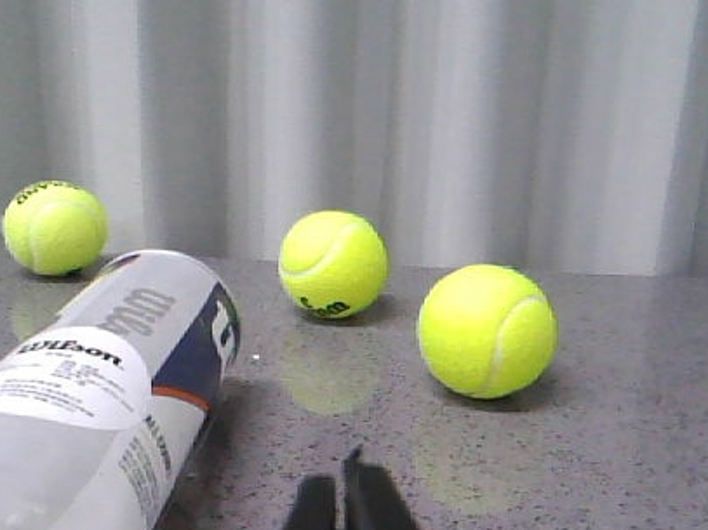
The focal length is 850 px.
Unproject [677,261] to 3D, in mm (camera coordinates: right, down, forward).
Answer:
(250, -2, 675)

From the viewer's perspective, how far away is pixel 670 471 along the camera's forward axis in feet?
1.196

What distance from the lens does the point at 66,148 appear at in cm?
68.4

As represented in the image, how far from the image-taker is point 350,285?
1.686ft

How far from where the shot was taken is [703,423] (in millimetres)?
413

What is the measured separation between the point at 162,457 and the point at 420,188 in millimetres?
438

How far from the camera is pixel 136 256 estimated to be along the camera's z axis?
0.386 m

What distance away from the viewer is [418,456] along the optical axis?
36.9 centimetres

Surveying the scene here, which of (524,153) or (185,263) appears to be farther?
(524,153)

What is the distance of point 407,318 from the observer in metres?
0.543

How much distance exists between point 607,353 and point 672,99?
0.232m

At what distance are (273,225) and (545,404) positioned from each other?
1.029ft

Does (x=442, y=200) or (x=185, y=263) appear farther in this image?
(x=442, y=200)

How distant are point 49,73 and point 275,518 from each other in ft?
1.564

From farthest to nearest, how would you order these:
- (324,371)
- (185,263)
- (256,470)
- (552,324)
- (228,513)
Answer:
(324,371), (552,324), (185,263), (256,470), (228,513)

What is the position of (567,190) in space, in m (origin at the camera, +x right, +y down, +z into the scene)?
(0.167, -0.058, 0.678)

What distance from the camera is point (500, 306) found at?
1.324 ft

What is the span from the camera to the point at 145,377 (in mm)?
284

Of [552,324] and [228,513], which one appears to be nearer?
[228,513]

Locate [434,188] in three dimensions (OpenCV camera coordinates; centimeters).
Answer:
(6.2, -5.9, 66.9)

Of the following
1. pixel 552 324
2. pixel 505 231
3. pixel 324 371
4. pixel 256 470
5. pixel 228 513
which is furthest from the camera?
pixel 505 231

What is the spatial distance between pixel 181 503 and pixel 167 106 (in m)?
0.393

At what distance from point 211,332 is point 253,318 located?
0.572ft
